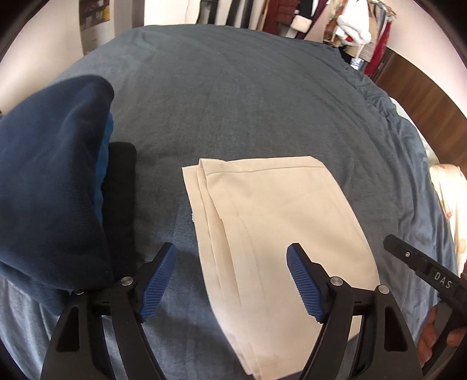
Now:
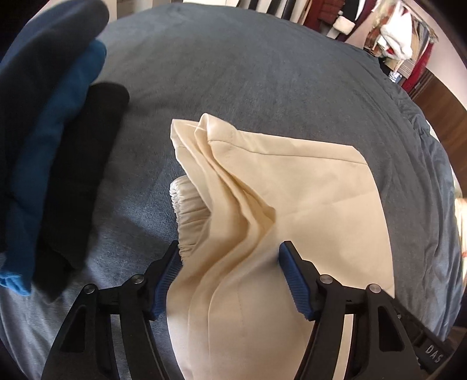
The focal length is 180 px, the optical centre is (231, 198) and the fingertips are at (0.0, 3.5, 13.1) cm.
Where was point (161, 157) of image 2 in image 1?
[176, 196]
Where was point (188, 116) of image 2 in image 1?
[186, 161]
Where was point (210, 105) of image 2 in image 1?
[201, 150]
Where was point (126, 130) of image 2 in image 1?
[142, 179]
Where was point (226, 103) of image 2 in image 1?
[212, 145]
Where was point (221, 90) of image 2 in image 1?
[205, 133]
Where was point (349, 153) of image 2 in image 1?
[309, 161]
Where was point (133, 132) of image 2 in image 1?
[149, 181]
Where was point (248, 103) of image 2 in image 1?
[228, 140]
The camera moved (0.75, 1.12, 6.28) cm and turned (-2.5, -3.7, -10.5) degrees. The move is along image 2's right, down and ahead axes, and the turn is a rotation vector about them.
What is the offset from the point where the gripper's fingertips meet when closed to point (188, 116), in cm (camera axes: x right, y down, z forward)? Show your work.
Same point in image 1: (186, 161)
Lens distortion: too large to triangulate
Depth by eye: about 13.9 cm
Right of the camera: about -3.7 cm
Down from the camera: about -7.0 cm
From the fingertips = (right, down, depth) - fingertips = (-3.7, -7.0, 13.9) - (0.0, 3.5, 13.1) = (-3.7, -10.5, 0.8) cm
If I closed now, would that point be between the fingertips? no
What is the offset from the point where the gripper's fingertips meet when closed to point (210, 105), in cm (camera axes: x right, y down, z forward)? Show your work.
Same point in image 1: (201, 150)
Lens distortion: too large to triangulate
Depth by eye: about 15.0 cm
Right of the camera: about -1.9 cm
Down from the camera: about -8.6 cm
From the fingertips = (right, down, depth) - fingertips = (-1.9, -8.6, 15.0) - (0.0, 3.5, 13.1) = (-1.9, -12.1, 1.9) cm
If I closed now, would that point be between the fingertips? no
